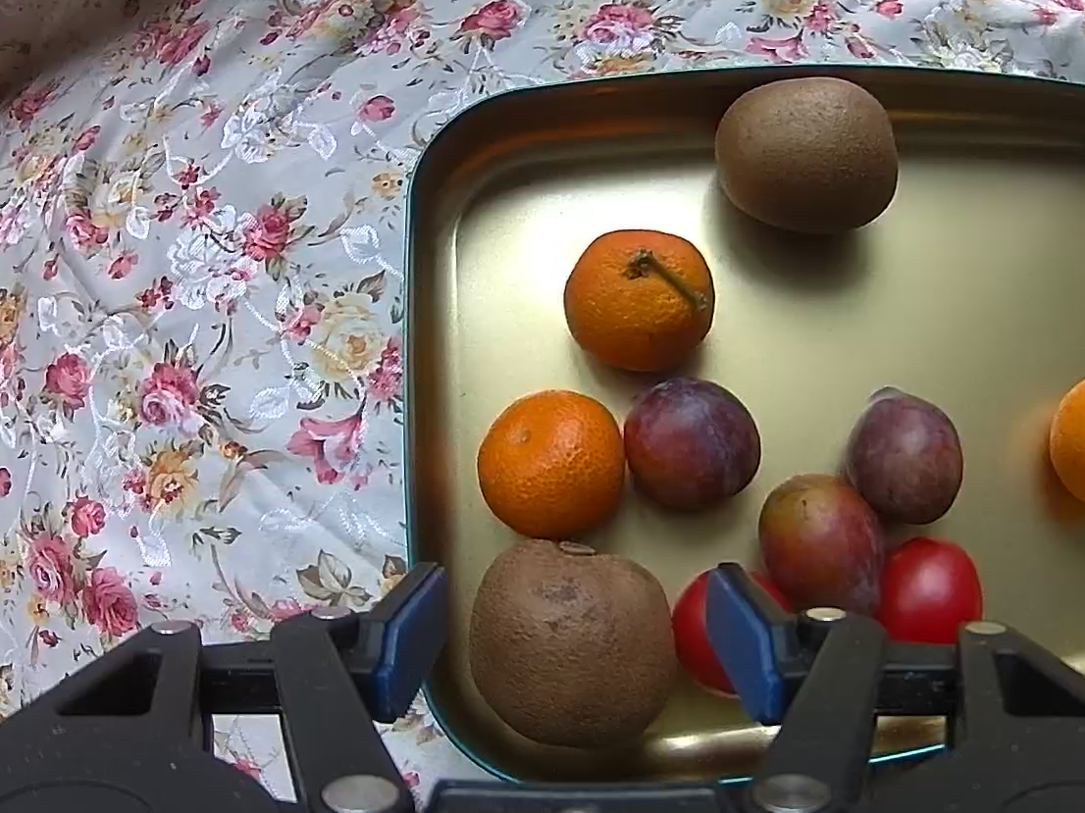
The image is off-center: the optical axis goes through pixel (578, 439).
### in camera coordinates (x right, y down, z forward), what is the position of the kiwi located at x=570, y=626? use cm.
(-0.2, 5.0, 16.3)

